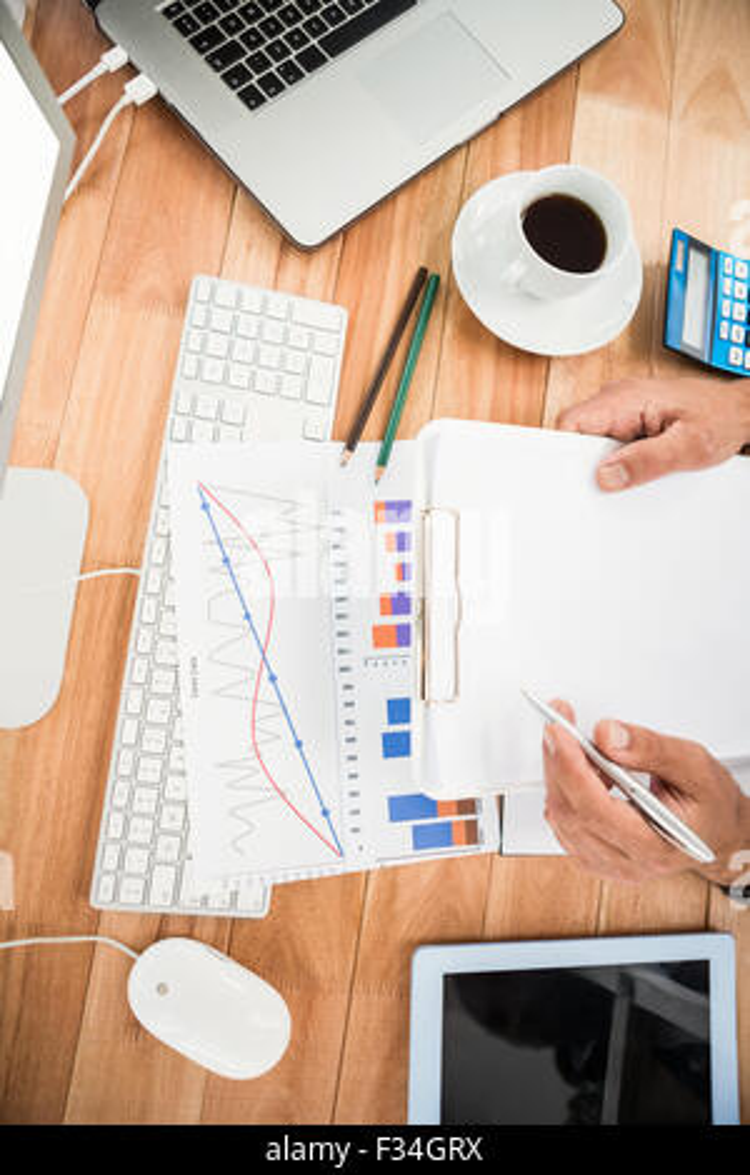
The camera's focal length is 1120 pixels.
Prompt: What's the depth to the white keyboard at pixel 211,398?
Response: That's 74.6 cm.

Prompt: Is the clipboard clip at pixel 441,606 or is the green pencil at pixel 408,373 the farther one from the camera?
Response: Looks like the green pencil.

Prompt: Estimate depth: the tablet at pixel 576,1033.
Response: Roughly 72.7 cm.

Prompt: Range to the white saucer at pixel 526,308?
Response: Roughly 74.6 cm from the viewpoint.

Prompt: Find the distance between point 3,843 and the camera.
Response: Point 3,843 sits about 71.9 cm away.

Prompt: What is the direct line distance between the tablet at pixel 576,1033 and the clipboard clip at pixel 441,606?
Response: Roughly 30.8 cm.

